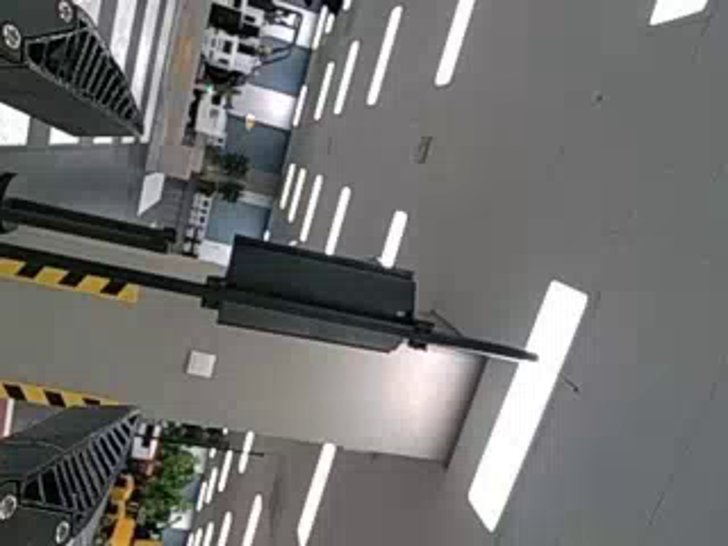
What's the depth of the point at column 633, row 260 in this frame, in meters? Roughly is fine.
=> The point at column 633, row 260 sits about 2.01 meters away.
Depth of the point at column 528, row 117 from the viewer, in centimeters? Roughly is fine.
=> It's about 289 centimeters away.
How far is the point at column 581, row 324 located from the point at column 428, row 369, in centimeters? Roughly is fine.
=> roughly 83 centimeters
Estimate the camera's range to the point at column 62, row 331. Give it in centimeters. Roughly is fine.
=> Somewhere near 213 centimeters.
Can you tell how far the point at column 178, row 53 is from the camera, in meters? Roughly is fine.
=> I'd say 5.89 meters.
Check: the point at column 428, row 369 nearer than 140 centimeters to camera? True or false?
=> False.
